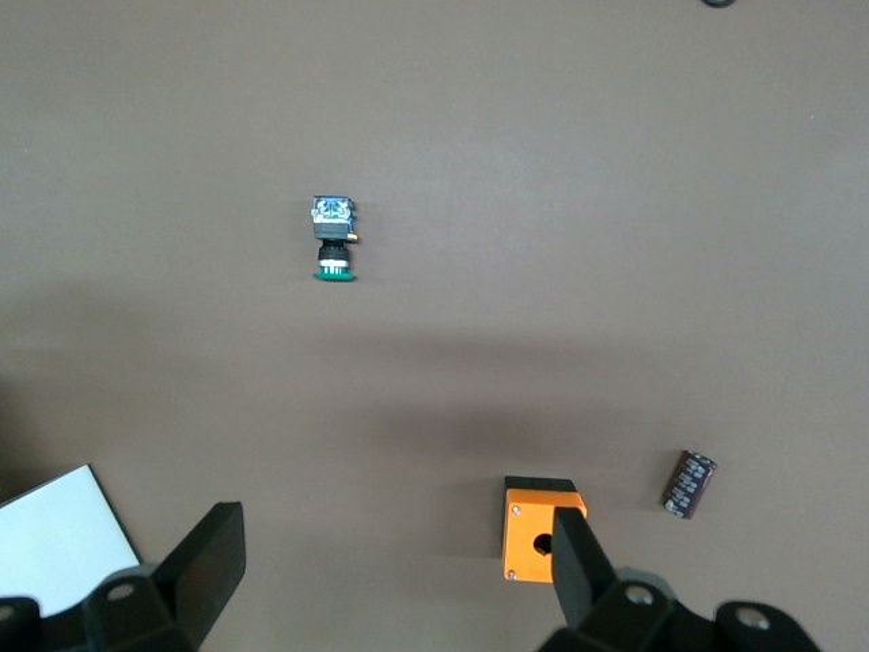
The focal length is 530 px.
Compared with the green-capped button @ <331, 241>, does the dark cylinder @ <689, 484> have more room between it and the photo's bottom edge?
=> no
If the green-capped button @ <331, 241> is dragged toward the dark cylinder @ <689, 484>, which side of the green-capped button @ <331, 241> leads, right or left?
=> right
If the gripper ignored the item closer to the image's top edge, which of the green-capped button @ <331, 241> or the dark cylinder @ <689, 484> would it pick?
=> the dark cylinder
